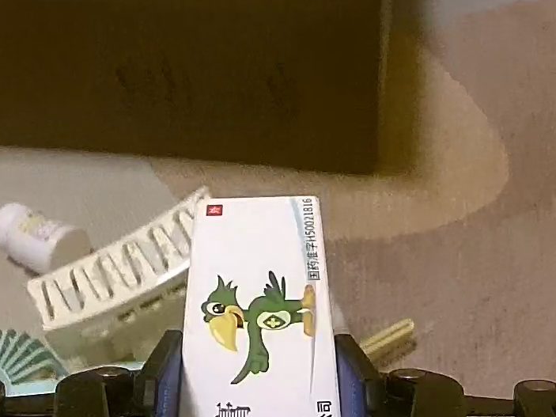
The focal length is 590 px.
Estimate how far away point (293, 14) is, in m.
0.23
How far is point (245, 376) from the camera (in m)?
0.13
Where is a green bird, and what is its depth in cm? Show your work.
Location: (270, 313)
Edge pixels: (213, 336), (313, 291)
Span in the image = sqrt((313 - 213)^2 + (336 - 291)^2) = 110 px
True span ≈ 2.6 cm
Distance from the camera = focal length * true span / span in the image = 590 * 2.6 / 110 = 13.9 cm
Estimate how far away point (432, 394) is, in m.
0.09
